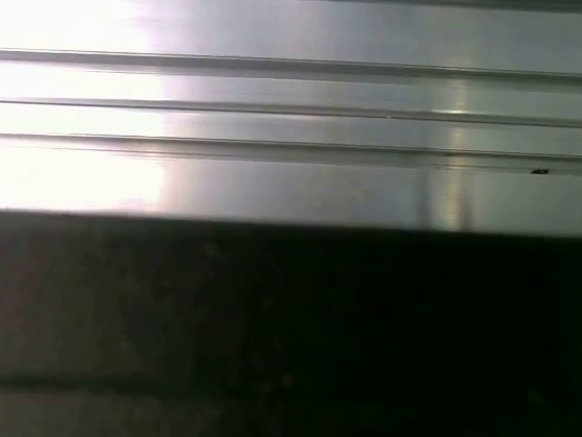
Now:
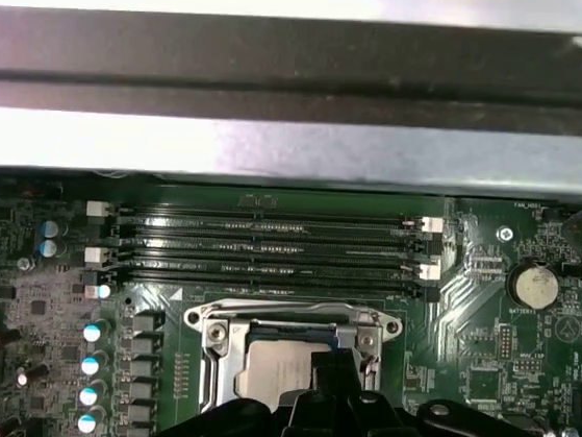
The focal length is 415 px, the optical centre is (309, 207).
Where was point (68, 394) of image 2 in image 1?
out of view
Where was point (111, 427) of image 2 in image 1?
out of view
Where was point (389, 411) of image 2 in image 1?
on the gripper
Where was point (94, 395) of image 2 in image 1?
out of view
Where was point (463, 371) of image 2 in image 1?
out of view
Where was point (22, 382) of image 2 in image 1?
out of view
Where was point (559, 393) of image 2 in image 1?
out of view
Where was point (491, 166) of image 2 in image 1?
out of view
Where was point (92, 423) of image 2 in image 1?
out of view
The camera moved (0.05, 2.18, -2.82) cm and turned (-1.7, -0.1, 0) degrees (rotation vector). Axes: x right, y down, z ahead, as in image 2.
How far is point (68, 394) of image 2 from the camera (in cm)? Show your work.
Same point in image 1: out of view, so can't triangulate
Depth by eye ≈ 19.4 cm
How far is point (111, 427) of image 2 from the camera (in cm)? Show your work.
Same point in image 1: out of view, so can't triangulate
Depth by eye ≈ 19.4 cm
